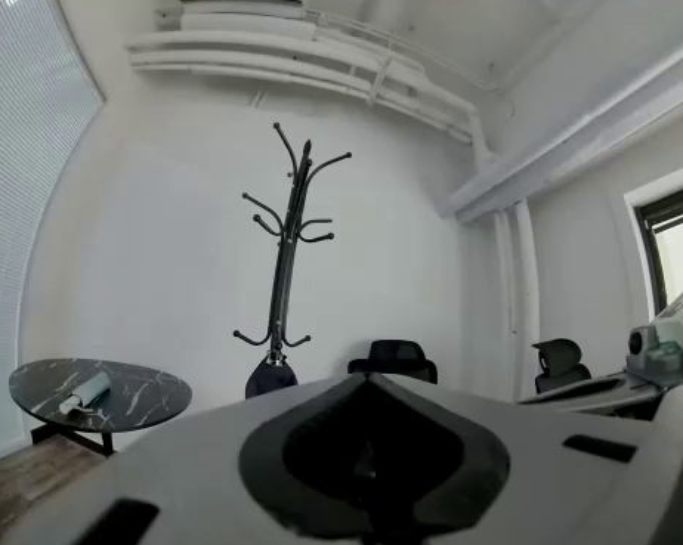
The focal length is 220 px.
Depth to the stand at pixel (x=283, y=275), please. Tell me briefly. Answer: Somewhere near 65 cm.
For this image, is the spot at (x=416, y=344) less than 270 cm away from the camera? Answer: yes
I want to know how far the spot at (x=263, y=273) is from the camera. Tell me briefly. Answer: Depth: 128 cm.
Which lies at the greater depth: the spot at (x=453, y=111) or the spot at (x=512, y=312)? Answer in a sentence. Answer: The spot at (x=453, y=111) is farther.
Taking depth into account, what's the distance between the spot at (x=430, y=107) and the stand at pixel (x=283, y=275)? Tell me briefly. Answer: Straight line: 179 cm.
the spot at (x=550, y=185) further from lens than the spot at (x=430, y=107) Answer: no
